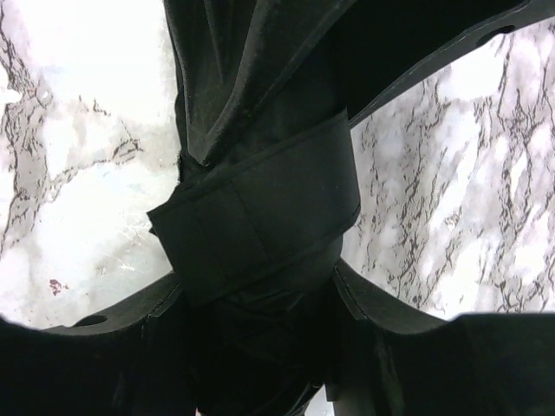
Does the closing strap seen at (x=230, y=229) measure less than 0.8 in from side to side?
no

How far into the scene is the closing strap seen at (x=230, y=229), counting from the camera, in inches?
Roughly 3.6 in from the viewpoint.

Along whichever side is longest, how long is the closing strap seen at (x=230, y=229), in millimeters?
Looks like 63 mm.

